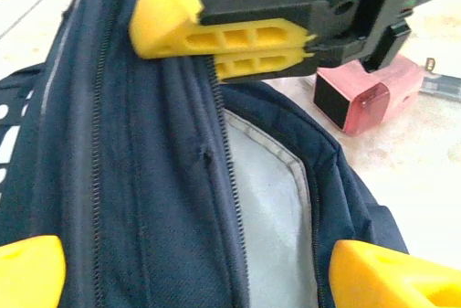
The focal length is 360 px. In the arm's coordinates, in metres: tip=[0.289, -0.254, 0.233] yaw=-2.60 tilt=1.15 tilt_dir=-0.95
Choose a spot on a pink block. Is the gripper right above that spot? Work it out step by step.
Pink block: pixel (364, 96)
Going straight down, the gripper lands at: (209, 283)
Error right in the picture: about 0.124 m
Error up in the picture: about 0.192 m
Picture right, in the arm's axes = (cos(yaw), sin(yaw)) = (cos(-2.60), sin(-2.60)) = (-0.857, -0.516)
Picture up, in the arm's axes = (-sin(yaw), cos(yaw)) = (0.516, -0.857)
Move = error right * picture right + error up * picture up = 0.124 * (-0.857, -0.516) + 0.192 * (0.516, -0.857) = (-0.007, -0.229) m
New position = tip + move = (0.289, -0.254) + (-0.007, -0.229) = (0.282, -0.483) m
Distance to move = sqrt((-0.007)^2 + (-0.229)^2) = 0.229 m
Lined up (within 0.02 m)? 0.229 >= 0.02, so no
